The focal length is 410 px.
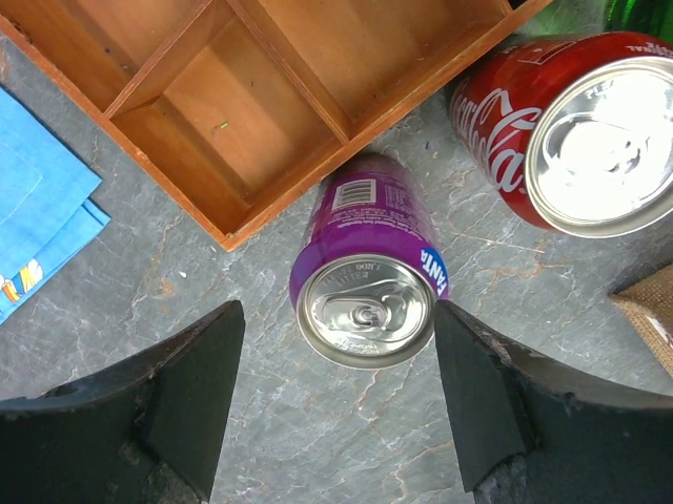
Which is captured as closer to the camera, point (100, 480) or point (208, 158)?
point (100, 480)

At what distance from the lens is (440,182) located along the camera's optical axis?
0.804 feet

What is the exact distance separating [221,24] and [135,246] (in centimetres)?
15.8

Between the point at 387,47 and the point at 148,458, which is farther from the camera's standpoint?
the point at 387,47

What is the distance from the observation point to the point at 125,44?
216mm

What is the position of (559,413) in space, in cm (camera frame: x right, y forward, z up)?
(3.3, 6.2, -2.5)

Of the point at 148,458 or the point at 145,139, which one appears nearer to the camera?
the point at 148,458

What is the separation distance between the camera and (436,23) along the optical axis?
0.203 m

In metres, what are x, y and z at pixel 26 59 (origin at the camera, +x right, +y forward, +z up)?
(-0.177, 0.227, 0.107)

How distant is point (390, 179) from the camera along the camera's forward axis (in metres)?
0.199

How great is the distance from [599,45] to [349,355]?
0.132 metres

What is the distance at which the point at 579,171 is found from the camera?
0.123 metres

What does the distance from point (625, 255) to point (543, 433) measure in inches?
9.56

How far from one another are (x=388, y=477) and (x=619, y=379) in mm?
217

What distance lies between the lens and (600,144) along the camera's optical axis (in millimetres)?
118

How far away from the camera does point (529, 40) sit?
0.547 feet

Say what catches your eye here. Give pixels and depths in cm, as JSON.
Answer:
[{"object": "orange wooden tray", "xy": [263, 105], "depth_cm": 22.7}, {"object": "purple soda can", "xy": [368, 263], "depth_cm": 14.5}, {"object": "red cola can", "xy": [500, 147], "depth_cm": 13.4}]

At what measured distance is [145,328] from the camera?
315 mm
